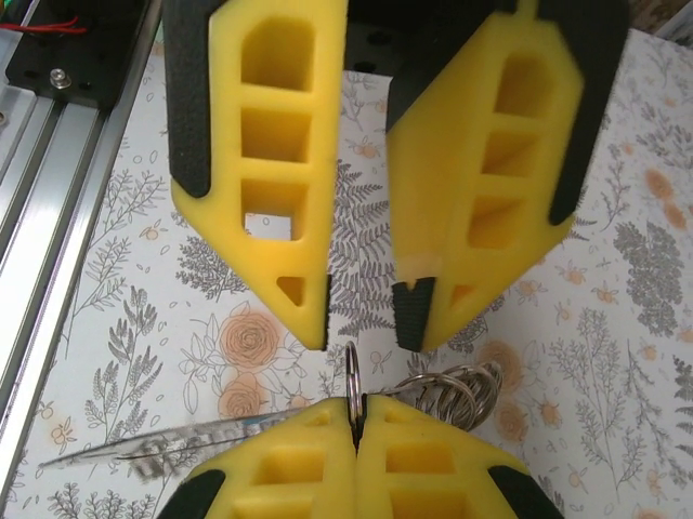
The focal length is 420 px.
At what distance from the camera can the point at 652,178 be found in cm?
48.4

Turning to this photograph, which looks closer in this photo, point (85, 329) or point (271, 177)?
point (271, 177)

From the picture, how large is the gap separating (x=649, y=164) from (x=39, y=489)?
62.9cm

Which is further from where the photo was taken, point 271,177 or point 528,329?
point 528,329

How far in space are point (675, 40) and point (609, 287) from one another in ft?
1.80

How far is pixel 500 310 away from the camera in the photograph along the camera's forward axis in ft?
1.16

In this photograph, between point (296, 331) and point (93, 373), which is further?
point (93, 373)

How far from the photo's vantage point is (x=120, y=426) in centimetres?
24.6

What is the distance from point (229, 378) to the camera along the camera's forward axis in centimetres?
27.4

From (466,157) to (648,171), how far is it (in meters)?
0.53

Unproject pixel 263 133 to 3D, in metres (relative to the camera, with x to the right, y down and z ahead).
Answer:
(-0.015, -0.021, 0.072)

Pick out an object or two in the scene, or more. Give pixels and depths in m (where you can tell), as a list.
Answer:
- key (353, 398): 0.086 m
- keyring (352, 376)
- table (120, 271): 0.279 m

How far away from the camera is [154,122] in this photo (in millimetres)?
327

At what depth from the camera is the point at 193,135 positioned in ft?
0.21

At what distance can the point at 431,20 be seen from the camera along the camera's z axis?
0.10m

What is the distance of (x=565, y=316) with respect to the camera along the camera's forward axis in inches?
14.66

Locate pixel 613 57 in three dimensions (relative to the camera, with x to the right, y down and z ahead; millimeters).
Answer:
(46, -35, 73)

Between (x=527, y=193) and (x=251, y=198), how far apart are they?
5.0 centimetres
